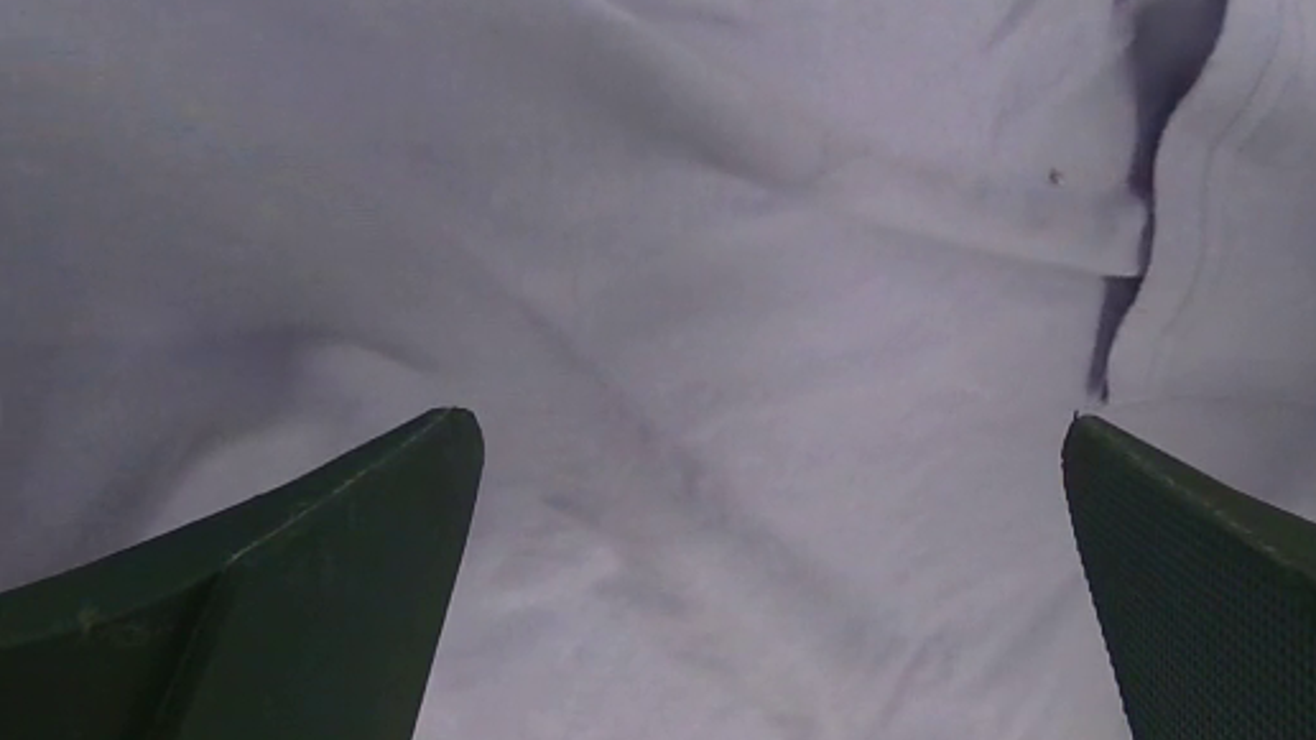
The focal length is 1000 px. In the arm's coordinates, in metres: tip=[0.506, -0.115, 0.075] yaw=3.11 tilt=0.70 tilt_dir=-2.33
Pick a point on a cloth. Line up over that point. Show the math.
Cloth: at (745, 259)
Spot straight below the gripper: (630, 318)
Error right in the picture: about 0.025 m
Error up in the picture: about 0.008 m
Picture right, in the arm's axes = (cos(yaw), sin(yaw)) = (cos(3.11), sin(3.11)) = (-1.000, 0.032)
Picture up, in the arm's axes = (-sin(yaw), cos(yaw)) = (-0.032, -1.000)
Move = error right * picture right + error up * picture up = 0.025 * (-1.000, 0.032) + 0.008 * (-0.032, -1.000) = (-0.025, -0.007) m
Target = tip + move = (0.506, -0.115) + (-0.025, -0.007) = (0.481, -0.122) m
Length of the move = sqrt((-0.025)^2 + (-0.007)^2) = 0.026 m
Lined up before moving (within 0.02 m)? 0.026 >= 0.02, so no
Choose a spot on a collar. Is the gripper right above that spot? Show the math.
Collar: at (1202, 128)
Spot straight below the gripper: (630, 318)
Error right in the picture: about 0.126 m
Error up in the picture: about 0.030 m
Picture right, in the arm's axes = (cos(yaw), sin(yaw)) = (cos(3.11), sin(3.11)) = (-1.000, 0.032)
Picture up, in the arm's axes = (-sin(yaw), cos(yaw)) = (-0.032, -1.000)
Move = error right * picture right + error up * picture up = 0.126 * (-1.000, 0.032) + 0.030 * (-0.032, -1.000) = (-0.127, -0.026) m
Target = tip + move = (0.506, -0.115) + (-0.127, -0.026) = (0.379, -0.141) m
Length of the move = sqrt((-0.127)^2 + (-0.026)^2) = 0.130 m
Lined up (within 0.02 m)? 0.130 >= 0.02, so no
